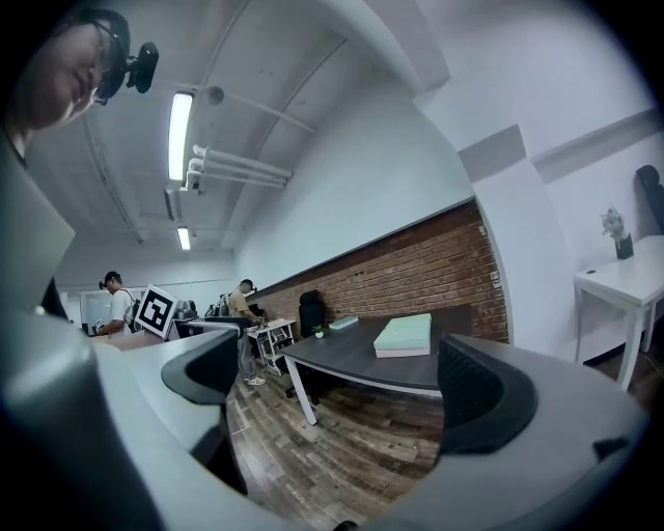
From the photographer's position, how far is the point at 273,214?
2.493m

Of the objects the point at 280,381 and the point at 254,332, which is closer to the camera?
the point at 280,381

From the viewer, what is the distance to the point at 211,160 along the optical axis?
1454 mm

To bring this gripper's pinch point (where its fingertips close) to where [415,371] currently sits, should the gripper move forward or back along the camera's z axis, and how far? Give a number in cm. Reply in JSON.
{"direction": "forward", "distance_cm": 35.5}

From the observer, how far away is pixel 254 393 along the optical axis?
1.565 metres

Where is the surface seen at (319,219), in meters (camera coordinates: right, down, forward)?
(-0.149, -0.466, 1.696)

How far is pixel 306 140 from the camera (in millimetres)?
1788

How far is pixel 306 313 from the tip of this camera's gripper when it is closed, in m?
1.943

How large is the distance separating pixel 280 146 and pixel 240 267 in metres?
3.635

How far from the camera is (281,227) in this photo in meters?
2.304

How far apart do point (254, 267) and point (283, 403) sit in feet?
8.960

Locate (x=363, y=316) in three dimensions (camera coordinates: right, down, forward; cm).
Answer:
(31.6, 56.4, 152.3)

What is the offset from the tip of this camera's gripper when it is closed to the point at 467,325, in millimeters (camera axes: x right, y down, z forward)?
(698, 275, 516)

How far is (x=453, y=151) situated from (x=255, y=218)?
3.397m

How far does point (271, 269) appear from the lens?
2.654m

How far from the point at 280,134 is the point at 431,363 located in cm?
259.2

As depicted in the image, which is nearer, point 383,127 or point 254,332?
point 383,127

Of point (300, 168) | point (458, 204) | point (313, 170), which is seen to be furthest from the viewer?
point (300, 168)

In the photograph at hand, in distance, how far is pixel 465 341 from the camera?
0.201 ft

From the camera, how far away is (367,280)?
146.8 centimetres

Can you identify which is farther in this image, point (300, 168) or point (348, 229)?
point (300, 168)

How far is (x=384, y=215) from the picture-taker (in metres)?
1.167

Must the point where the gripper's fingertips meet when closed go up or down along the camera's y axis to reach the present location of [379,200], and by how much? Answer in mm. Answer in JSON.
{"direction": "up", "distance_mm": 541}

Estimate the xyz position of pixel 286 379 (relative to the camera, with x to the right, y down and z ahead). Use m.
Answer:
(-0.649, 1.680, 1.878)

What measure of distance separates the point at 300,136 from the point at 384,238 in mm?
1798

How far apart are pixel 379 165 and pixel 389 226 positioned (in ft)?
1.737

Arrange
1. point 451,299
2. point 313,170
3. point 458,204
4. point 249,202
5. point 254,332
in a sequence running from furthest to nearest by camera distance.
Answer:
point 249,202
point 254,332
point 313,170
point 451,299
point 458,204
